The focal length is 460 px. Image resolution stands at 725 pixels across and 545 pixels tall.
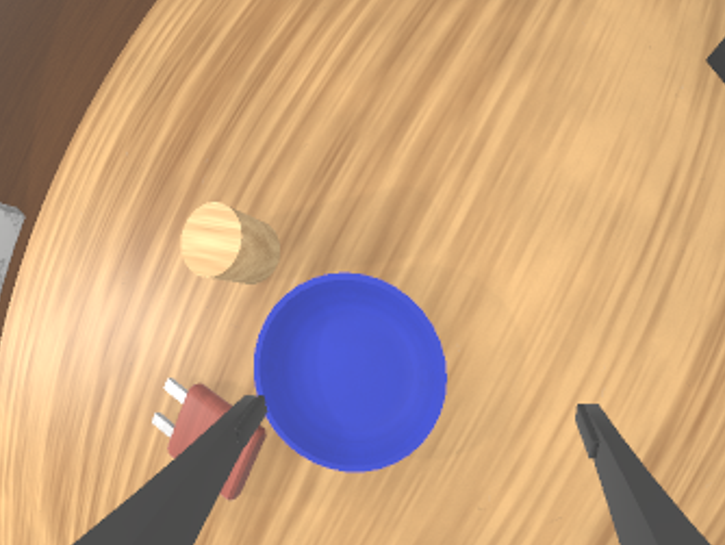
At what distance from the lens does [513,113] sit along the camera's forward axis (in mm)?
197

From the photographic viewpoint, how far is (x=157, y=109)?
0.251 metres

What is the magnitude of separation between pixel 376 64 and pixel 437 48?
0.105 ft

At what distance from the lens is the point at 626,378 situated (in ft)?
0.570

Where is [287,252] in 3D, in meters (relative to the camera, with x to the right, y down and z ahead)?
(-0.036, -0.009, 0.218)

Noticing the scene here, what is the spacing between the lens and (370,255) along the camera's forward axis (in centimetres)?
20.8

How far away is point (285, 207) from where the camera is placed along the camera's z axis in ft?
0.726

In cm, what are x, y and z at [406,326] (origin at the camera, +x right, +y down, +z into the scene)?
(1.9, 2.3, 19.3)

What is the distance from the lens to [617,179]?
7.18 inches

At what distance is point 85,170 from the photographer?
0.263 meters

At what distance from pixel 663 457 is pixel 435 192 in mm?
165

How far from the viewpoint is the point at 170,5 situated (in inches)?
10.35
